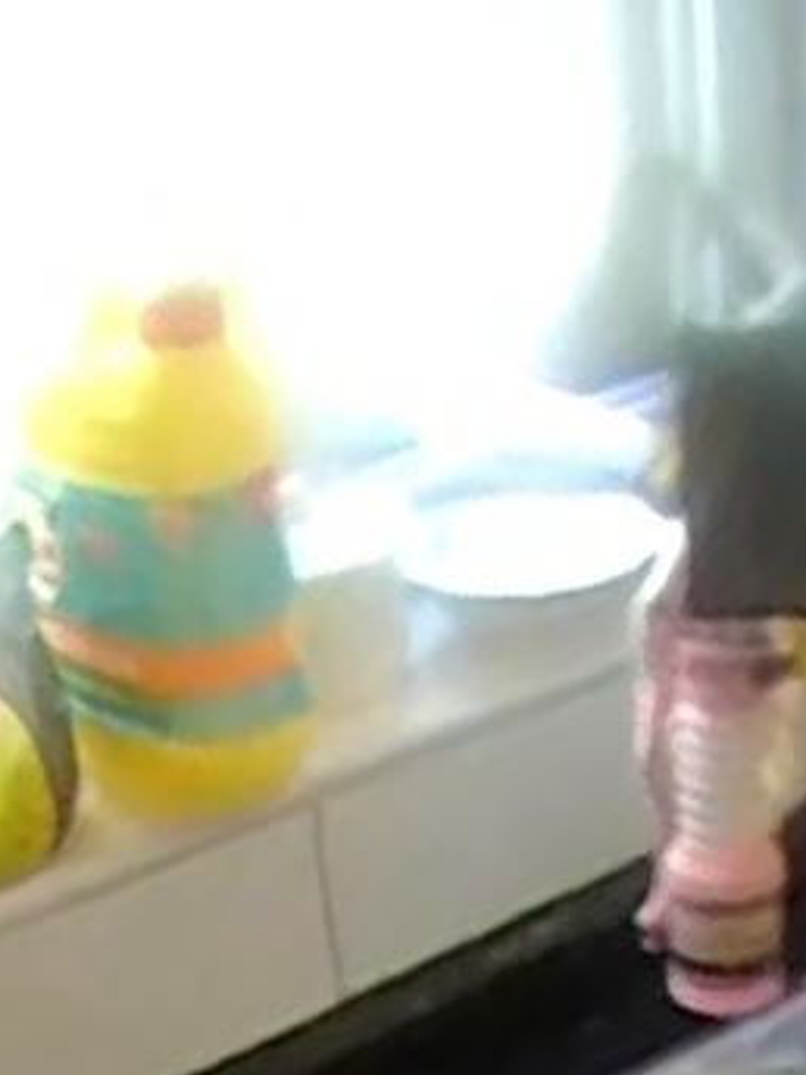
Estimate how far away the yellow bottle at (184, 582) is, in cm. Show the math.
Edges: (134, 293), (191, 818)
True size ≈ 20.1 cm
Size in the image = √((191 - 134)² + (818 - 293)²) = 528 px
Focal length ≈ 2310 px
Distance = focal length × true size / size in the image = 2310 × 20.1 / 528 = 87.9 cm
